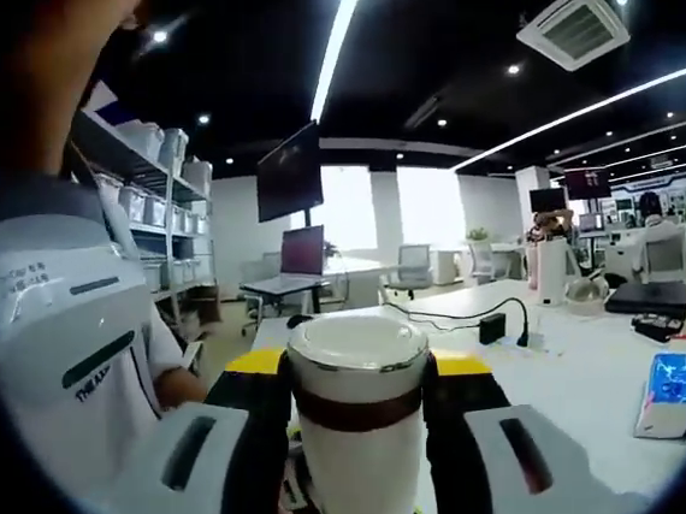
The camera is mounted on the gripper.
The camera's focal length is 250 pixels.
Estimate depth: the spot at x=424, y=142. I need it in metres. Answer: 4.210 m
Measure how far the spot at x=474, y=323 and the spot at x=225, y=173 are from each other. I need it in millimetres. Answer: 5078 mm
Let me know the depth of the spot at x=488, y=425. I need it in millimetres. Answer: 50 mm
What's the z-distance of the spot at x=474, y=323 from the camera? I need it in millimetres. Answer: 645 mm
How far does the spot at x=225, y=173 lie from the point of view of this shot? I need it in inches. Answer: 177.5 in
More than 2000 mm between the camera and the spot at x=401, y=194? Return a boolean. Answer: True
